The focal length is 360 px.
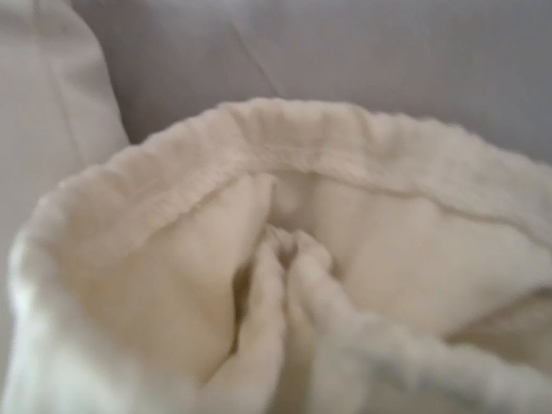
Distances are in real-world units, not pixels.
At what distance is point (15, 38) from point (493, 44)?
0.358 feet

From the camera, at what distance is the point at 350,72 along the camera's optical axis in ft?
0.249

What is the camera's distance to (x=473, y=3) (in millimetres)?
65

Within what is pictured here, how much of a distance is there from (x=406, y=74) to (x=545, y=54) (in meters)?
0.024

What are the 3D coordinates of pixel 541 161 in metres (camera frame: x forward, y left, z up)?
(0.073, -0.054, 0.009)

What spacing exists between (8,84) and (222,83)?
0.054 meters

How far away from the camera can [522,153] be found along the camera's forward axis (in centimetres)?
7.3

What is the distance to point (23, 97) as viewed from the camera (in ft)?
0.293

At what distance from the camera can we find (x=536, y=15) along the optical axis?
0.208 feet

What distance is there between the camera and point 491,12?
6.5 centimetres

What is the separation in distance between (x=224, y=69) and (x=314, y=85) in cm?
2.2

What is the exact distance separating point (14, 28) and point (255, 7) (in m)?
0.062

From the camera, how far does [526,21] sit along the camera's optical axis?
64mm

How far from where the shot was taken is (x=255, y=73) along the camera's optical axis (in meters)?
0.084

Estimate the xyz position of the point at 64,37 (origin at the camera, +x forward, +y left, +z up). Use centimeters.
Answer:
(8.9, 5.4, 4.0)

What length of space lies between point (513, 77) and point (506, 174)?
1.9 centimetres

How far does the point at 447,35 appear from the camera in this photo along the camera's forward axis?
0.224 ft

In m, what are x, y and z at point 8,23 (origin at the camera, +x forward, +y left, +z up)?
(0.087, 0.066, 0.043)
